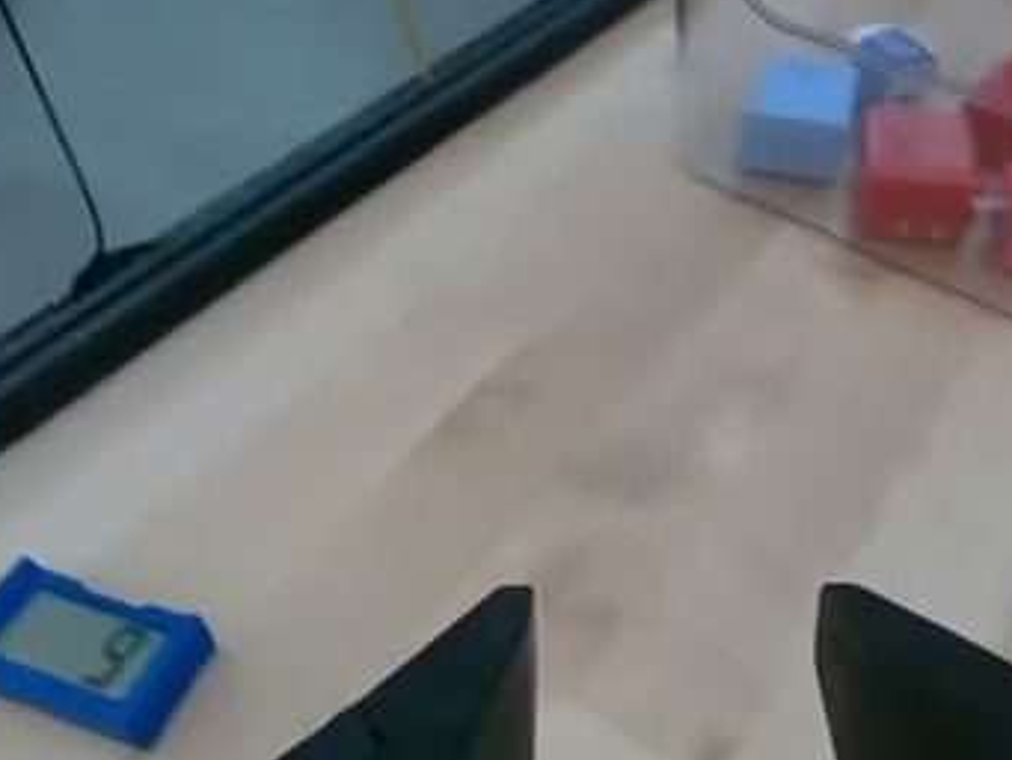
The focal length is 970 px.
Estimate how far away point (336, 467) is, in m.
0.322
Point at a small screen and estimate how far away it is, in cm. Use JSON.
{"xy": [81, 651], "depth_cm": 26.5}
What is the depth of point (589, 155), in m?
0.441
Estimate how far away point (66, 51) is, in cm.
228.2
